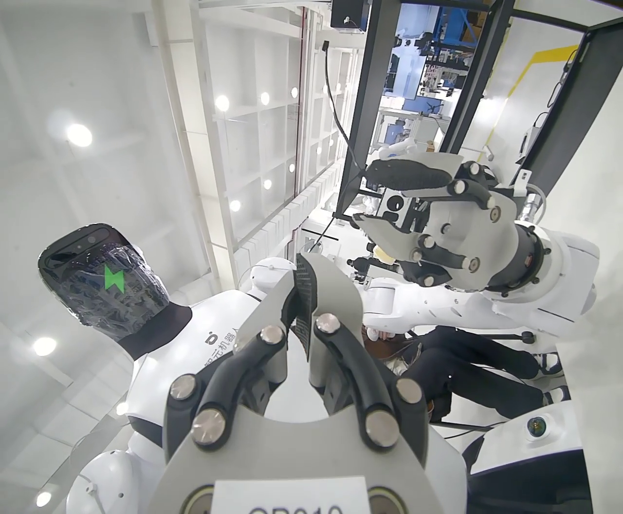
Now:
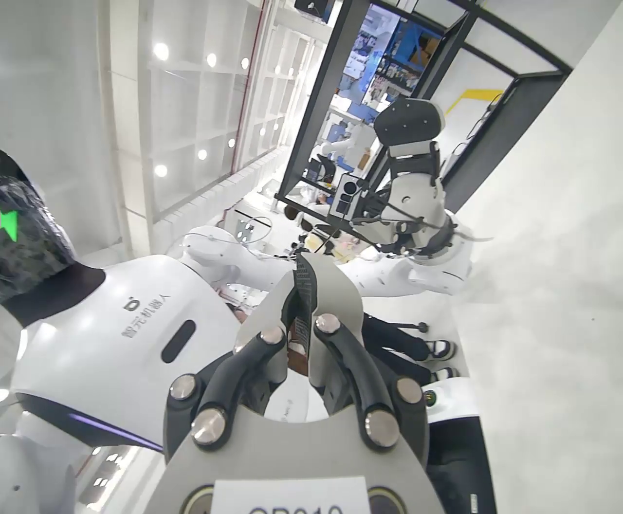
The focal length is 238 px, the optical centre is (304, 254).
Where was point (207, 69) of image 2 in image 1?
[262, 108]
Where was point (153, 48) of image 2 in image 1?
[215, 102]
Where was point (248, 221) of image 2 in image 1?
[316, 237]
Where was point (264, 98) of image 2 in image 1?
[315, 119]
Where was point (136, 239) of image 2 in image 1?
[221, 268]
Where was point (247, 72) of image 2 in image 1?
[297, 100]
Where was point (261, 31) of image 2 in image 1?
[304, 58]
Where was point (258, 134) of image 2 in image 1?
[315, 154]
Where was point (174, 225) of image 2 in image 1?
[251, 251]
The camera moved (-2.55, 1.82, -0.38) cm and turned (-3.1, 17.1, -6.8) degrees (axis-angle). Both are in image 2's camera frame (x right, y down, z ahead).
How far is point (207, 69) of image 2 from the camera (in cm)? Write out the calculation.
In image 1: (262, 108)
Lens distortion: too large to triangulate
Estimated depth ≈ 322.0 cm
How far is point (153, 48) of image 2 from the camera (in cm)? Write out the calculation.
In image 1: (215, 102)
Lens distortion: too large to triangulate
Estimated depth ≈ 243.8 cm
